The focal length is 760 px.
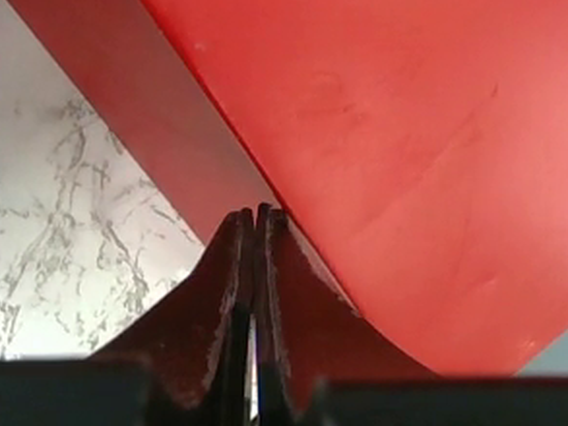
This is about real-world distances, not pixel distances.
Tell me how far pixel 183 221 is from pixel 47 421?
0.587 feet

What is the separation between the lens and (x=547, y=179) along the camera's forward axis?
0.17 metres

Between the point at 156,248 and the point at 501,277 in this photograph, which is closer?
the point at 501,277

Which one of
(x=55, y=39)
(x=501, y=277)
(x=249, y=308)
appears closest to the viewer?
(x=249, y=308)

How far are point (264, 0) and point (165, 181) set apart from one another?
0.08 m

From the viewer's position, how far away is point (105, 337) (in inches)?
7.97

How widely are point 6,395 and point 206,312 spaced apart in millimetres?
63

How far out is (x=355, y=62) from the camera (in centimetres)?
12.9

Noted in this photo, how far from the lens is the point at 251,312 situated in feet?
0.34

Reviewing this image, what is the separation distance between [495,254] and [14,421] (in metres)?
0.15

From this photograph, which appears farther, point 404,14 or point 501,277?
point 501,277

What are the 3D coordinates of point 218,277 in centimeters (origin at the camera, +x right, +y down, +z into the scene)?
(-1.0, 0.9, 11.0)

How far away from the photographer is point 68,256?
184mm

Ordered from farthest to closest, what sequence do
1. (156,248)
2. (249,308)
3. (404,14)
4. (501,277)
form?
1. (156,248)
2. (501,277)
3. (404,14)
4. (249,308)

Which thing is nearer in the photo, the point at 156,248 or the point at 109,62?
the point at 109,62

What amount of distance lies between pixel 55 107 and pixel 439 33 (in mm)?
86

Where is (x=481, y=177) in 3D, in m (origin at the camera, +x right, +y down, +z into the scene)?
(0.041, -0.008, 0.158)

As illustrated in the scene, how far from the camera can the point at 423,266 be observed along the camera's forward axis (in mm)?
163

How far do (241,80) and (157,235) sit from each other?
93 millimetres

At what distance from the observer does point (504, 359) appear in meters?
0.19

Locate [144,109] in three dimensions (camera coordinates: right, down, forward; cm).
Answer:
(-2.8, -2.1, 14.9)

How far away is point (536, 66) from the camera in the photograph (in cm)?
15.0

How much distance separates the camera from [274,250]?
0.12 metres
